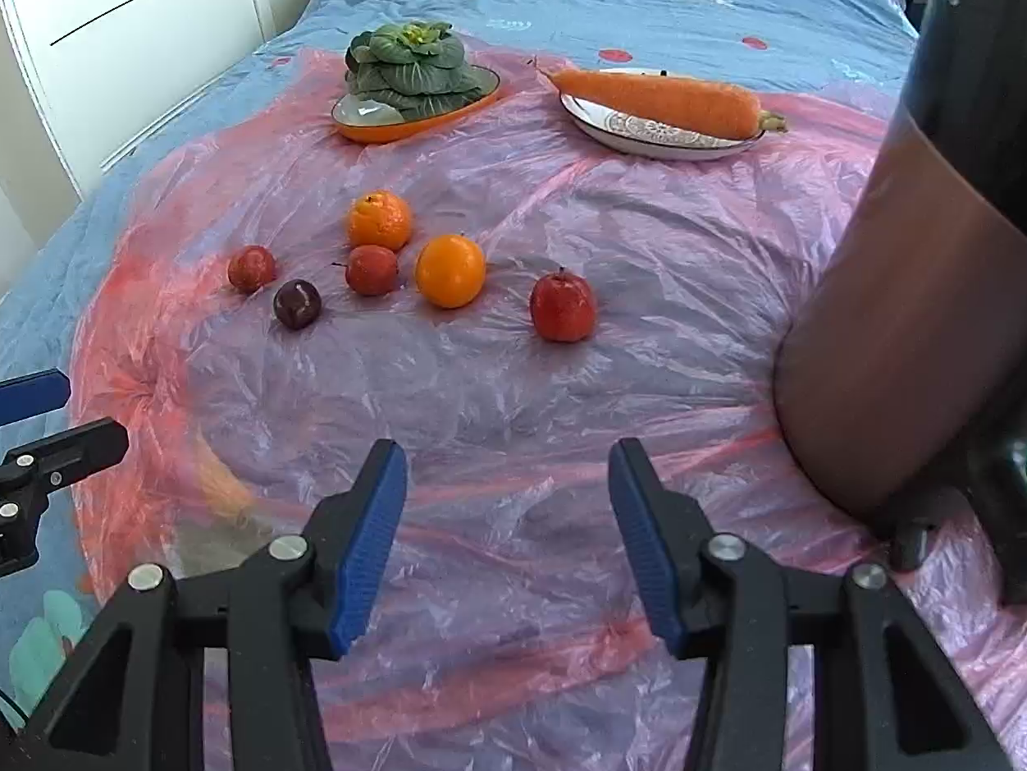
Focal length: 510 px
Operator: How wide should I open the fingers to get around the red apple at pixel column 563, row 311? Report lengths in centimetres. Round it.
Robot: roughly 3 centimetres
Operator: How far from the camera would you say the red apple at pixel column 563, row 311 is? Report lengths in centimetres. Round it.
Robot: 25 centimetres, roughly.
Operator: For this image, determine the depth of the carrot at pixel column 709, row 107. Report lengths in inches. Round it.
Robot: I'd say 14 inches.
